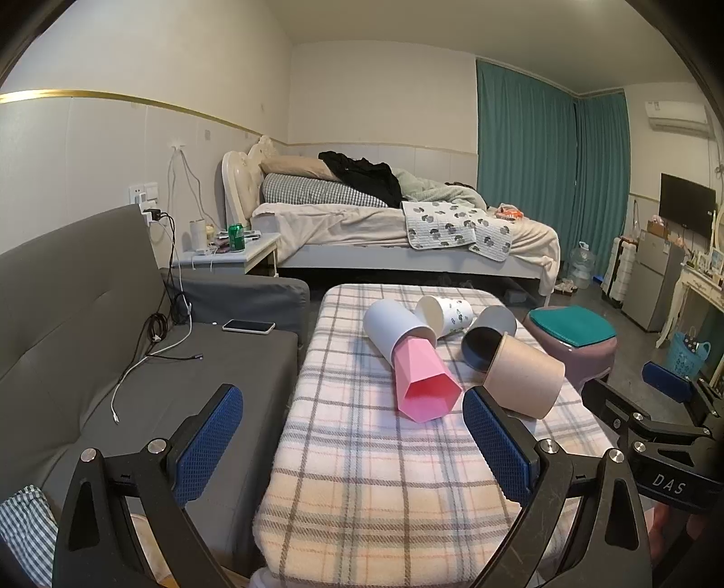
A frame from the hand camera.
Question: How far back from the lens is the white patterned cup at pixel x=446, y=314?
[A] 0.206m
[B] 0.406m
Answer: B

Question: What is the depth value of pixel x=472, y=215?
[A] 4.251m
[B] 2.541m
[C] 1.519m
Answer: C

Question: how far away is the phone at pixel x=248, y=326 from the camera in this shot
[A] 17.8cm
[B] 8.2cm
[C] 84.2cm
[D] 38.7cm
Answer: C

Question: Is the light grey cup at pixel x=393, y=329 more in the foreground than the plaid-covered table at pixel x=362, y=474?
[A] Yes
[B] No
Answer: B

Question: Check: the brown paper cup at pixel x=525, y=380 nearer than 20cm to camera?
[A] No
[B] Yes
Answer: A

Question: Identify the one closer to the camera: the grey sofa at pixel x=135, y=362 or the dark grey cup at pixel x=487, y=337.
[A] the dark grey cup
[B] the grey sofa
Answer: A

